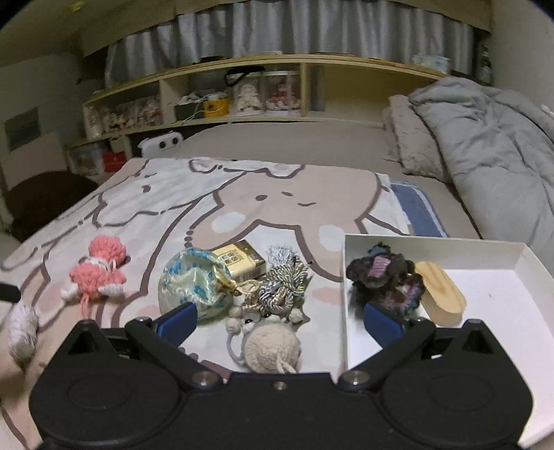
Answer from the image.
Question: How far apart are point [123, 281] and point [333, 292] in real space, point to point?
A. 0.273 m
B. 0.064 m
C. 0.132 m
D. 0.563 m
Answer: A

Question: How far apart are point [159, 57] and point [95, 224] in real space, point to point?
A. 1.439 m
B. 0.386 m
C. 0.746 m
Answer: A

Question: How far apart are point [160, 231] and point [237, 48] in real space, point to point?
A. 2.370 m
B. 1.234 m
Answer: B

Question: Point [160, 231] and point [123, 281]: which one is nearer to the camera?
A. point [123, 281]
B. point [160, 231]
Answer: A

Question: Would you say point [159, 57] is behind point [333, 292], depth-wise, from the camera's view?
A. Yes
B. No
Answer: A

